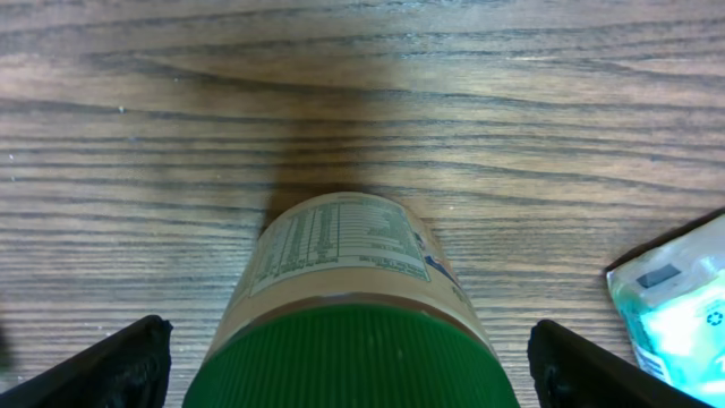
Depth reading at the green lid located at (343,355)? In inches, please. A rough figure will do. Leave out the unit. 2
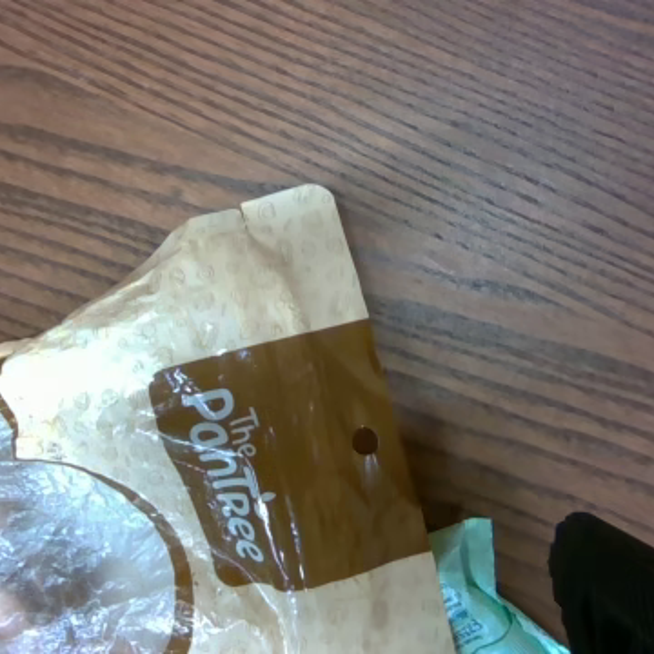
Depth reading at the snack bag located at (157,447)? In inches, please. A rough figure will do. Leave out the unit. 6
